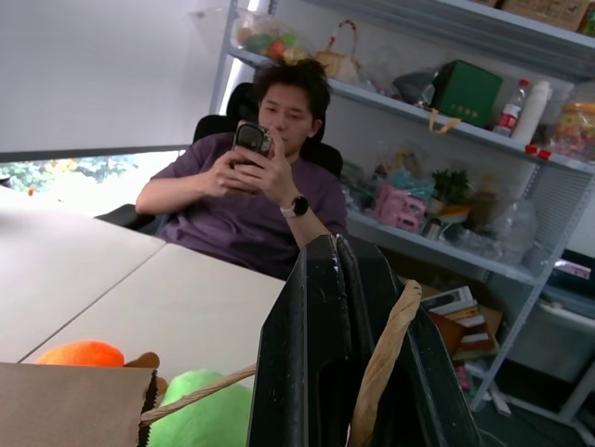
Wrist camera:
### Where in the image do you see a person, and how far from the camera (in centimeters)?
<251, 187>, 78.8 cm

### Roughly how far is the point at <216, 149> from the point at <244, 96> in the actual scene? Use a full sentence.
Measured point to point, the point at <216, 149> and the point at <244, 96> are 23.3 cm apart.

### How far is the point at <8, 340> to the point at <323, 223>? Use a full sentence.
The 3D distance between the point at <8, 340> and the point at <323, 223> comes to 73.1 cm.

